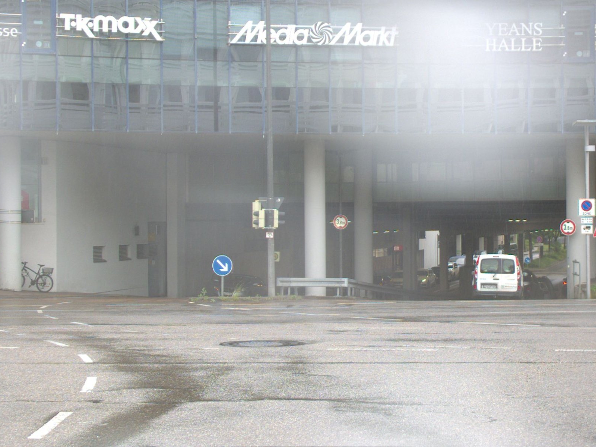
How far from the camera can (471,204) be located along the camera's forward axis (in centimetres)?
6523

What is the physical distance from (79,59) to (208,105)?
466cm

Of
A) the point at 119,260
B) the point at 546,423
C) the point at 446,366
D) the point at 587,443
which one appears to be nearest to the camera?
the point at 587,443

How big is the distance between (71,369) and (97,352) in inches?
103

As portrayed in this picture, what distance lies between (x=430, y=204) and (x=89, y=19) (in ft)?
89.8

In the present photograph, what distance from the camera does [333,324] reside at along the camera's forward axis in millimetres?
22468

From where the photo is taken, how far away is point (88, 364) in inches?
604

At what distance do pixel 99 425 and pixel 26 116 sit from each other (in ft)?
126

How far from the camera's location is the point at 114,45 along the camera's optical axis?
4518 cm

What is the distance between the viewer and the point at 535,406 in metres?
11.0

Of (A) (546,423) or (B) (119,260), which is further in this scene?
(B) (119,260)

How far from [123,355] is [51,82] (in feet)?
91.6

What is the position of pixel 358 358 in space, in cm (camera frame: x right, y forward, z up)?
(77, 1601, -168)

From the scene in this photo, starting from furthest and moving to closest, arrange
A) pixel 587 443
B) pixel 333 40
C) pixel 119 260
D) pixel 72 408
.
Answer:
pixel 119 260 → pixel 333 40 → pixel 72 408 → pixel 587 443

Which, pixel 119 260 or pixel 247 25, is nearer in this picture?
pixel 247 25

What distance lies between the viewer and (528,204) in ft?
212

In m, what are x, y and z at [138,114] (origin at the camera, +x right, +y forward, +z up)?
(-5.49, 43.85, 3.73)

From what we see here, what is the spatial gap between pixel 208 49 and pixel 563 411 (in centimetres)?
3508

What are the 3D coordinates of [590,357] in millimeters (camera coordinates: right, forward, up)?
(3605, 15711, -1633)

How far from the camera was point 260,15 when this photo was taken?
45.1 m

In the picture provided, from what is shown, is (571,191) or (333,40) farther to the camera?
(571,191)

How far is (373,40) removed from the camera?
4522 centimetres

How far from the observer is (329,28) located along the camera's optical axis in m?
44.9
